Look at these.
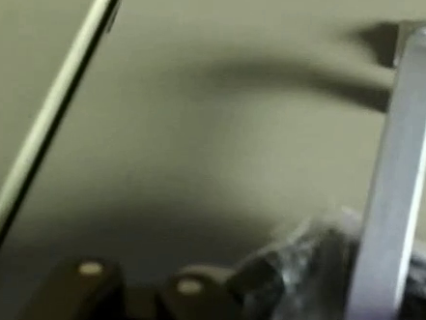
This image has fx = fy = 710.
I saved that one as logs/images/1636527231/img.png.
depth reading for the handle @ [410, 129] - 15.0 centimetres
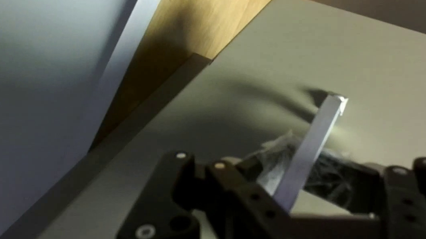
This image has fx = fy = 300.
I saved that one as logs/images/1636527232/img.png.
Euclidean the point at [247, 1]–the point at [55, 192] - 40.4 centimetres
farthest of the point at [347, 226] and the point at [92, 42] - the point at [92, 42]
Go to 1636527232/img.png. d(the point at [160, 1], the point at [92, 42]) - 8.6 centimetres
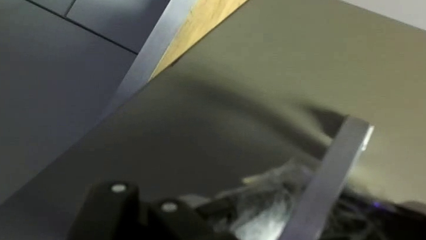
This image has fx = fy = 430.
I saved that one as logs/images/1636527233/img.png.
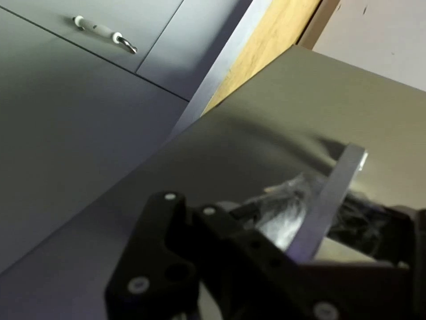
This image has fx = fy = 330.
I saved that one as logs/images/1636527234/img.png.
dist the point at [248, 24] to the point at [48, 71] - 35.2 centimetres
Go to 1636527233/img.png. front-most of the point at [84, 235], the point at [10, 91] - the point at [84, 235]
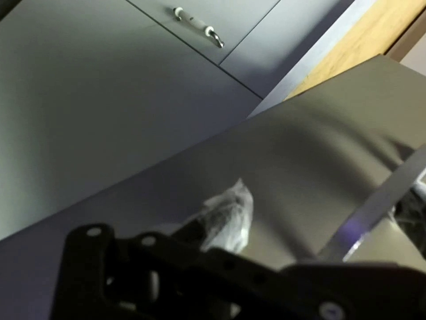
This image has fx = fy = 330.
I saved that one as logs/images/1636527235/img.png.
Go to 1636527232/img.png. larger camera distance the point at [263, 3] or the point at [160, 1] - the point at [263, 3]
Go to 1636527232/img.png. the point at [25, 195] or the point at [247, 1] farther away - the point at [247, 1]
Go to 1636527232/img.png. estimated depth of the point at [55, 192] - 32.5 centimetres
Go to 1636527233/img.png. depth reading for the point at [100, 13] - 51.0 centimetres
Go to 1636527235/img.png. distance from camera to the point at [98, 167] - 57.0 centimetres
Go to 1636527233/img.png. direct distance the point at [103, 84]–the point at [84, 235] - 39.5 centimetres
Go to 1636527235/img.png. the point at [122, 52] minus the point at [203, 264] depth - 57.2 centimetres
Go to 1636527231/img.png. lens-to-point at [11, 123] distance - 20.2 centimetres
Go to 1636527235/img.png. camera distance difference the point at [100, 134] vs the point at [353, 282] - 51.5 centimetres
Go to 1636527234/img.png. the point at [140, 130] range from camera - 49.7 centimetres
